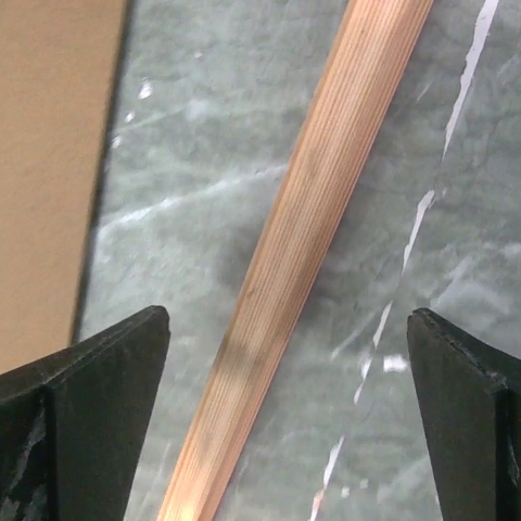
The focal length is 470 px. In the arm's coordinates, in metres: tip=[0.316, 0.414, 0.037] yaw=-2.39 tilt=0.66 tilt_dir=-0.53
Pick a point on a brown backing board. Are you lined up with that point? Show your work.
Brown backing board: at (27, 51)
Going straight down, the gripper lands at: (289, 315)
Gap right in the picture ≈ -0.093 m
Gap up in the picture ≈ 0.085 m
Picture right, in the arm's axes = (cos(yaw), sin(yaw)) = (cos(-2.39), sin(-2.39)) = (-0.731, -0.683)
Picture up, in the arm's axes = (-sin(yaw), cos(yaw)) = (0.683, -0.731)
Move = gap right · picture right + gap up · picture up = -0.093 · (-0.731, -0.683) + 0.085 · (0.683, -0.731) = (0.126, 0.001) m
New position = tip + move = (0.316, 0.414) + (0.126, 0.001) = (0.442, 0.415) m
Distance to move = √(0.126² + 0.001²) = 0.126 m
Lined up (within 0.02 m)? 0.126 ≥ 0.02, so no
